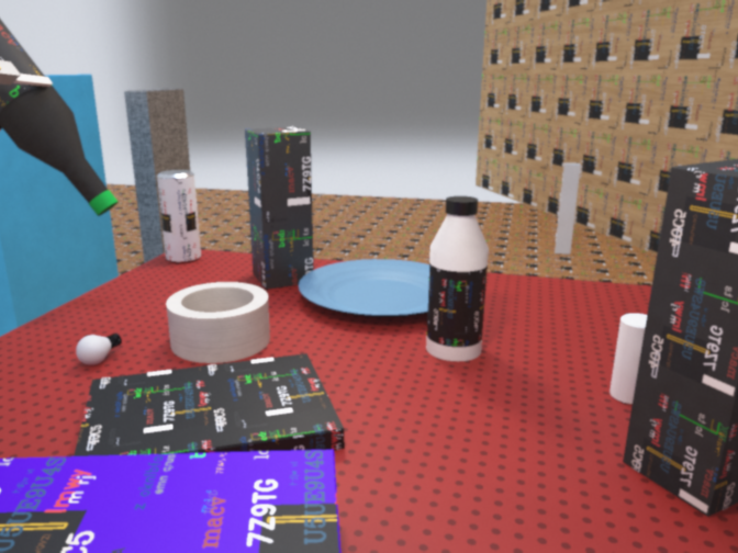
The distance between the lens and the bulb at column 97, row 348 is 576 millimetres.
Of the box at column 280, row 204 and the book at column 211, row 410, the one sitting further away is the box.
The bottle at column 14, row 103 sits 654 millimetres from the camera.
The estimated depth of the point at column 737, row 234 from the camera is 363 millimetres.
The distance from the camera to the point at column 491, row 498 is 418 millimetres.
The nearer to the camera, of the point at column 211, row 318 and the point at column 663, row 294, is the point at column 663, row 294.
